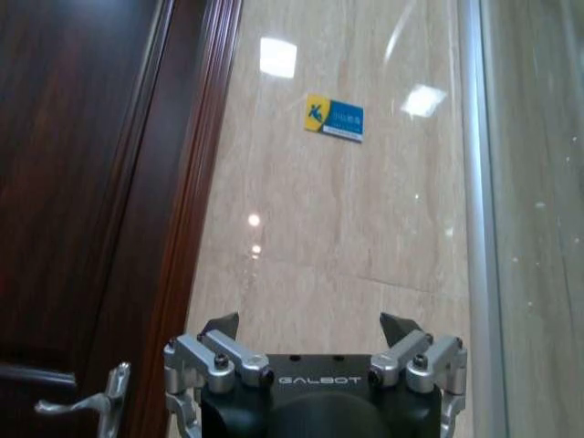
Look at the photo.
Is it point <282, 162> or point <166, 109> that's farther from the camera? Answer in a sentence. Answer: Point <166, 109> is deeper.
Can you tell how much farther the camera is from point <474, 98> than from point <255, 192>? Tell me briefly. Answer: Roughly 8.6 cm farther from the camera.
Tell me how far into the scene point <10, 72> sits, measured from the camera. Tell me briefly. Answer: 62.5 cm from the camera.
